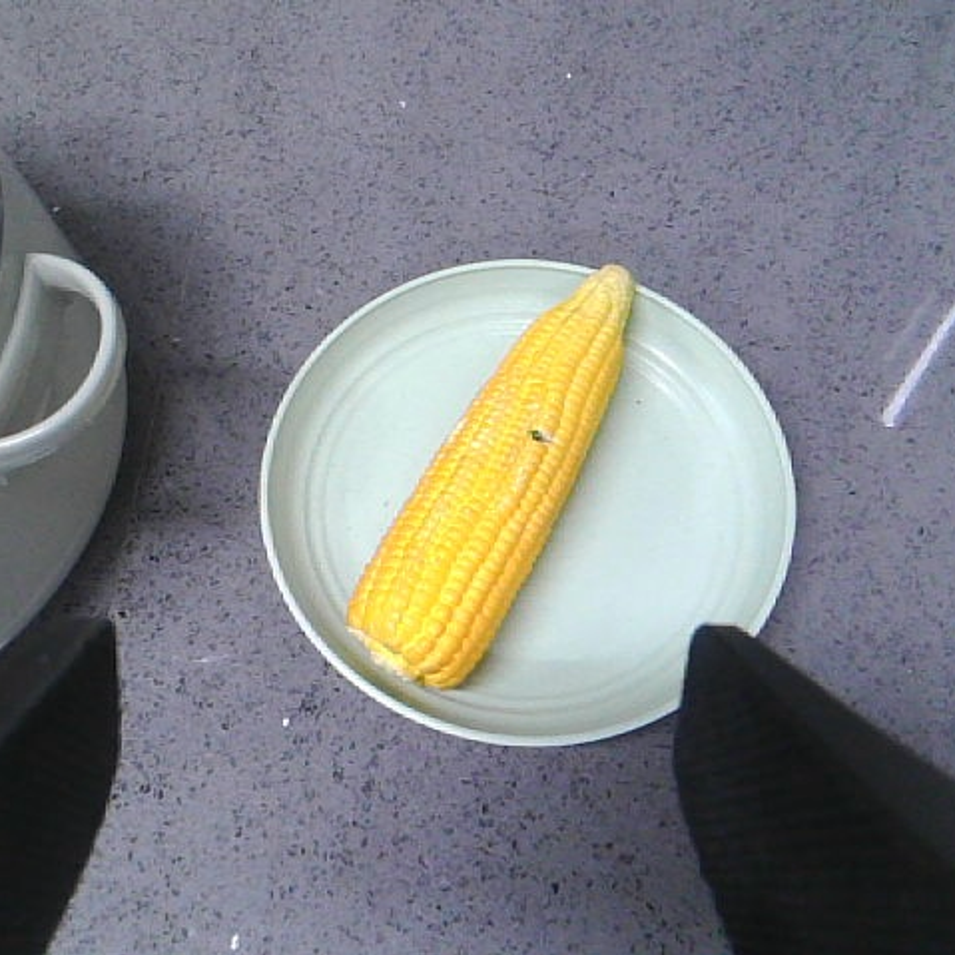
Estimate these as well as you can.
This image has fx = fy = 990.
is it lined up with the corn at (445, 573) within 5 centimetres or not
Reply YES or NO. NO
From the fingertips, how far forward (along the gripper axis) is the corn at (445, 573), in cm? 18.8 centimetres
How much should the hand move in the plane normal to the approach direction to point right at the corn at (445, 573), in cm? right: 1.4 centimetres / down: 8.5 centimetres
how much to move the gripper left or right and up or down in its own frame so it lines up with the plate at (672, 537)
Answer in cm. right: 10.1 centimetres / down: 9.3 centimetres
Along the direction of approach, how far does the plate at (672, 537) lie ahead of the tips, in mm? 231 millimetres
